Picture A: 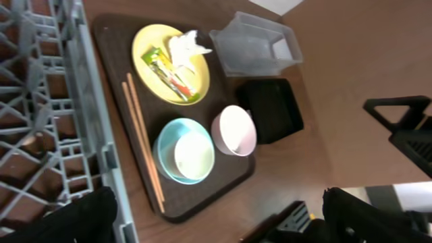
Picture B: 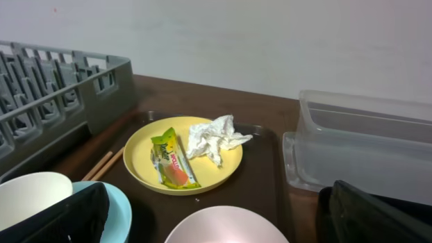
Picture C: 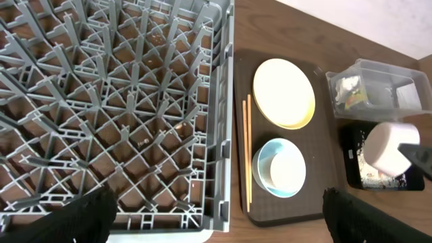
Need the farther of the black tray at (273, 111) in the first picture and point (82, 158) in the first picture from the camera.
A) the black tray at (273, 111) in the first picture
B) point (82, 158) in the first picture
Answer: A
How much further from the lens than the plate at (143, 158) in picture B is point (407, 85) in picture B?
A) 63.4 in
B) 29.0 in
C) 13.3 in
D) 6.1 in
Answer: D
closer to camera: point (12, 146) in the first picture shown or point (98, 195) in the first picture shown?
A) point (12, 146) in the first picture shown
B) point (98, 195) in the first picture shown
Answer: B
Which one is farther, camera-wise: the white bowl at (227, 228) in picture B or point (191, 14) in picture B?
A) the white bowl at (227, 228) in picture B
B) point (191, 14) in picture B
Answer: B
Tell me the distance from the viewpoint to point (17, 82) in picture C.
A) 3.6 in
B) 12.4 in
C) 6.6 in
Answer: B
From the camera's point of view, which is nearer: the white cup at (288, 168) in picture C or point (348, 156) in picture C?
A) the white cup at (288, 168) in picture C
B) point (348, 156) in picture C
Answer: A
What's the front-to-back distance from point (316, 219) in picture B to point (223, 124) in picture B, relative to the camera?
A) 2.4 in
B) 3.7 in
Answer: B
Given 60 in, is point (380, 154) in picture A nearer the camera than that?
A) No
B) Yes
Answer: B
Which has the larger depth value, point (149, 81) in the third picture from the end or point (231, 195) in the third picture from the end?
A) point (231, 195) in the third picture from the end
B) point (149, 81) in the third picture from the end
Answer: A
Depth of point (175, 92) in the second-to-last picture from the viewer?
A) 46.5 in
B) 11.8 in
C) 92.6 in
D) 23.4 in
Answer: D
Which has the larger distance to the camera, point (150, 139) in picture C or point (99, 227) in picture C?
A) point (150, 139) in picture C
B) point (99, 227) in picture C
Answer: A
